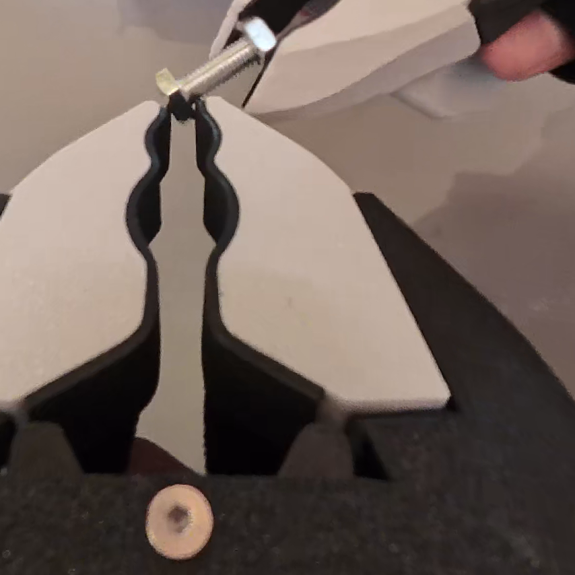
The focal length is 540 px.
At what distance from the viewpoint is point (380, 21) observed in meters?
0.111

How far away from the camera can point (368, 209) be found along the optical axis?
9.5 centimetres

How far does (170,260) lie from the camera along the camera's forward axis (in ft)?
0.795

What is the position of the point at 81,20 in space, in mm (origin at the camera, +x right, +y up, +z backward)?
(-143, 184, -330)

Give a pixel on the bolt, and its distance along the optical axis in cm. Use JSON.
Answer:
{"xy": [213, 75], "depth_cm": 12.5}

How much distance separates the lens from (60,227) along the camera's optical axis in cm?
8.3

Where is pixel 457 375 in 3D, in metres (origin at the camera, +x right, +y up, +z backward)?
(0.019, -0.009, -0.076)

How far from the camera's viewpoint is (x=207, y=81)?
0.125m

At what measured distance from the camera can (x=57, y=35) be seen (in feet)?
1.070

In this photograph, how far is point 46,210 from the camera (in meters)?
0.085

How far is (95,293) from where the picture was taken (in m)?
0.075
